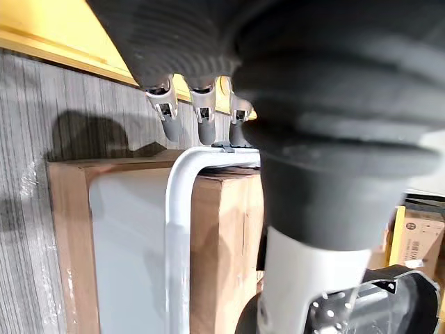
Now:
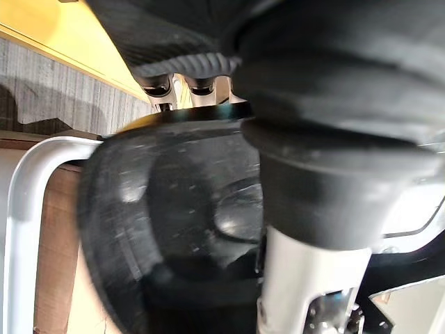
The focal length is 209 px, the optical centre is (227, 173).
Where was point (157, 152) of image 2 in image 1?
hidden
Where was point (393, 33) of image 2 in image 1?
on the gripper
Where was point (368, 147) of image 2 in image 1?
on the gripper
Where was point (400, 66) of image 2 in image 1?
on the gripper
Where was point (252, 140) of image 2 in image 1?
on the gripper
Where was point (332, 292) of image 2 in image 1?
on the gripper
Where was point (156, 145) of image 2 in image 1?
hidden
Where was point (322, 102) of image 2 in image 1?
on the gripper
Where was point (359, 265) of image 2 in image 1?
on the gripper
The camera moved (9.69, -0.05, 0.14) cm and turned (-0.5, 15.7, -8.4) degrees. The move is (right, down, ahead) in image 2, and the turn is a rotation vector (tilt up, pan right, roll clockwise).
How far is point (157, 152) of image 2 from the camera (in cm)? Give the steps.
Match in image 1: hidden, so can't triangulate
Estimated depth ≈ 14.5 cm
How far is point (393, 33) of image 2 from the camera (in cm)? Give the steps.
Match in image 1: it moves with the camera, so can't triangulate
Estimated depth ≈ 4.1 cm
